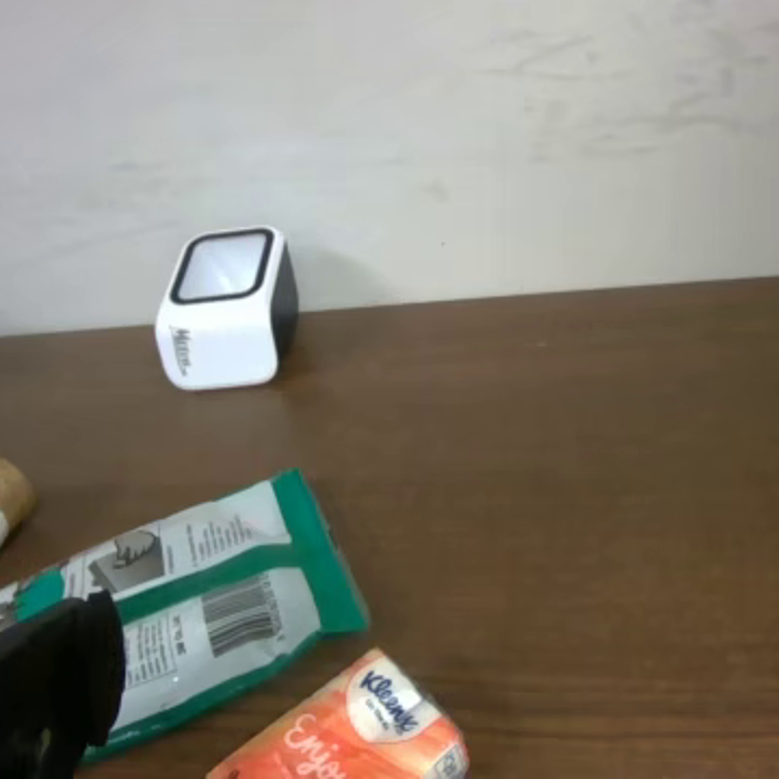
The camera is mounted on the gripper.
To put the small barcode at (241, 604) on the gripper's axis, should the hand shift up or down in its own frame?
The gripper should go down.
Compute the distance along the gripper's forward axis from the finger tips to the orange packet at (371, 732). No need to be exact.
4 inches.
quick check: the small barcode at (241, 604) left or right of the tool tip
Left.
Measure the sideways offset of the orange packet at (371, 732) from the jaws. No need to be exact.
1 inch to the left.
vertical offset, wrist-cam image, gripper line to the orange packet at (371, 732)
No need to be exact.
5 inches down.
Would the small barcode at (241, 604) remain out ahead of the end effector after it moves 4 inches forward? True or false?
True.
